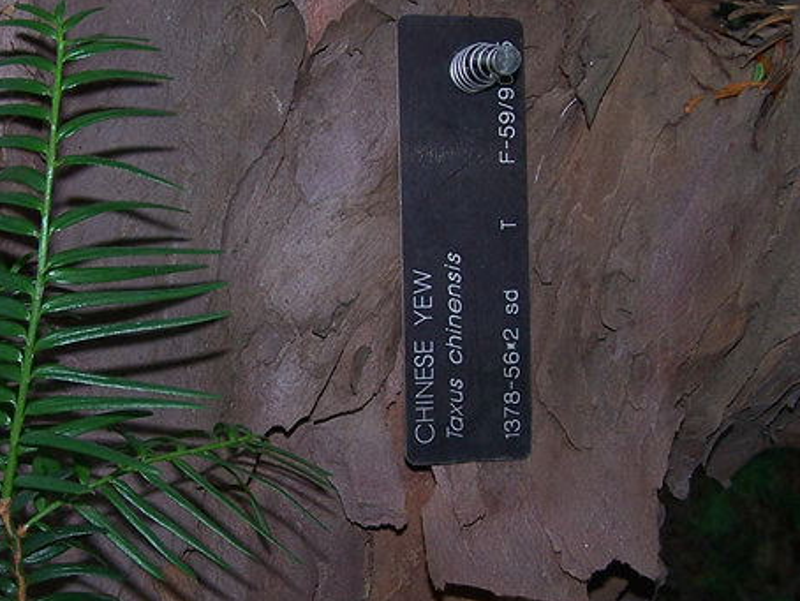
Comparing how far the green needle foliage and the black metal label tag are from the camera, the nearer is the green needle foliage.
From the viewpoint of this photo, the spot at x=504, y=300 is 27.0 cm away.
Measured from the camera, the spot at x=425, y=415 is 26.6 cm away.
From the viewpoint of this photo, the spot at x=633, y=117 is 27.4 cm away.
The distance from the camera to the spot at x=99, y=170 comes out to 25.0 cm.
The black metal label tag seen at x=464, y=238 and the green needle foliage seen at x=2, y=422 are 11.2 cm apart.
